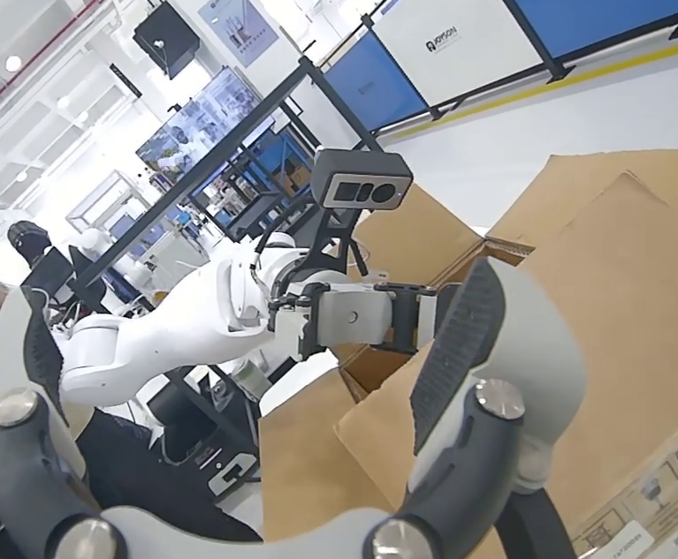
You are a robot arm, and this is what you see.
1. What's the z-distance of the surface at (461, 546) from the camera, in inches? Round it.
3 inches
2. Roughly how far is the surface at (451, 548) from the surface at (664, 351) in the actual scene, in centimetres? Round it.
29 centimetres
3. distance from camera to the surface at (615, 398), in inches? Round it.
12 inches
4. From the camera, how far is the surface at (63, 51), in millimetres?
4856 millimetres
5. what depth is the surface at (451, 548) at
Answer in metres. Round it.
0.07 metres
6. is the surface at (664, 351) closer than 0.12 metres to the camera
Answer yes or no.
no
